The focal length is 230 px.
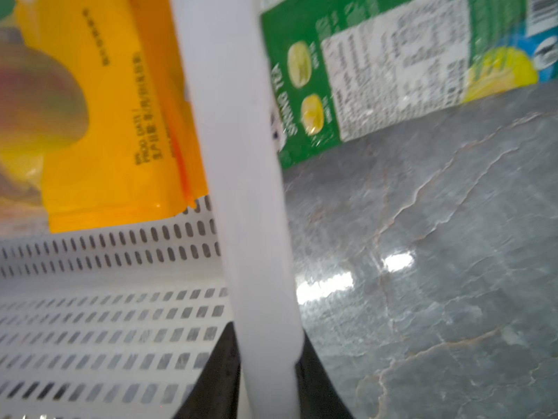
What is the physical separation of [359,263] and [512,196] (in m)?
0.09

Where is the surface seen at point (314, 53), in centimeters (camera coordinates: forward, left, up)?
(11.4, -1.6, 7.1)

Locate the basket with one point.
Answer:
(237, 145)

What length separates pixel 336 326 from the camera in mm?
173

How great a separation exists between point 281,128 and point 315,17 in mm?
49

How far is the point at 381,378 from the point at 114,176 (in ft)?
0.68

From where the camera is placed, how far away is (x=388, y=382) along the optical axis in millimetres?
179

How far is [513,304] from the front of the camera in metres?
0.16

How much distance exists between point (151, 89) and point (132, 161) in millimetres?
23

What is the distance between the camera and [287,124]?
0.13 m

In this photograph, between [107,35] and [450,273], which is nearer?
[107,35]

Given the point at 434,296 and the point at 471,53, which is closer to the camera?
the point at 471,53

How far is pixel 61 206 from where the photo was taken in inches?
3.40

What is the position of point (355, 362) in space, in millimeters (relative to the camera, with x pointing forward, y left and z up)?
(178, -55, -104)

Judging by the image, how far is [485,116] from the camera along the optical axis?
13.4 centimetres

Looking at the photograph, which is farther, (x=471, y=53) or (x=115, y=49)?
(x=471, y=53)

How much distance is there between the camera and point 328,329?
0.572ft

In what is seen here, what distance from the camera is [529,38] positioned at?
0.10 metres
